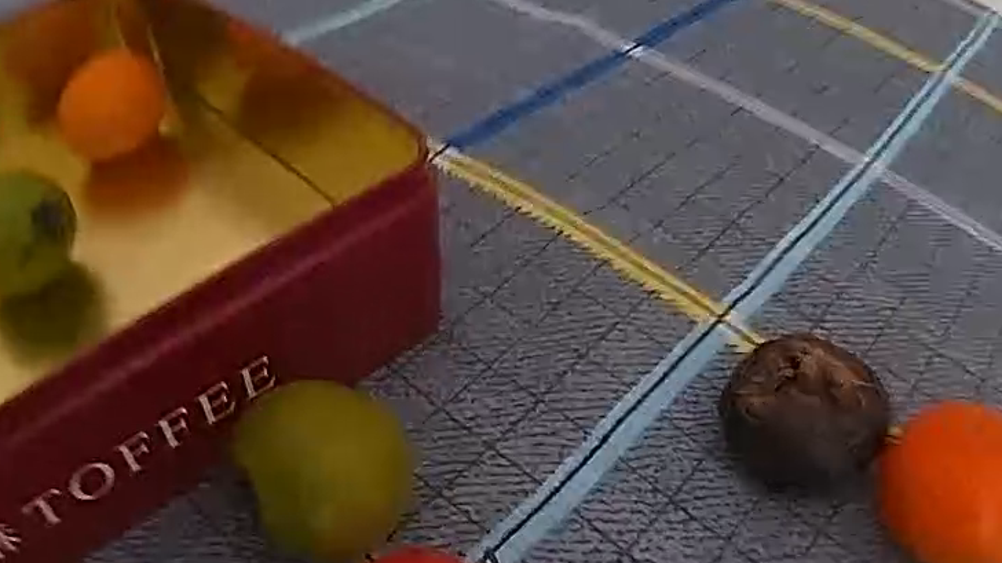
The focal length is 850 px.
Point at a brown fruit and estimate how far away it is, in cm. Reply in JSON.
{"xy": [804, 410], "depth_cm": 16.7}
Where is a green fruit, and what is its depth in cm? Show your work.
Pixel: (325, 471)
Edges: (255, 503), (406, 438)
Apparent size = √((406 − 255)² + (503 − 438)²) = 164 px
True size ≈ 3.1 cm
Depth = focal length × true size ÷ apparent size = 850 × 3.1 ÷ 164 = 16.1 cm
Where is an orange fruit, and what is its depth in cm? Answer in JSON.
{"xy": [964, 486], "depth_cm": 14.6}
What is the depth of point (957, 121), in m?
0.279
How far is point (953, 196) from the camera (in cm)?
24.7
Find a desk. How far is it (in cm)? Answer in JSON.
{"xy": [906, 114], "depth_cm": 28.0}
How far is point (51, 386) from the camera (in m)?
0.143
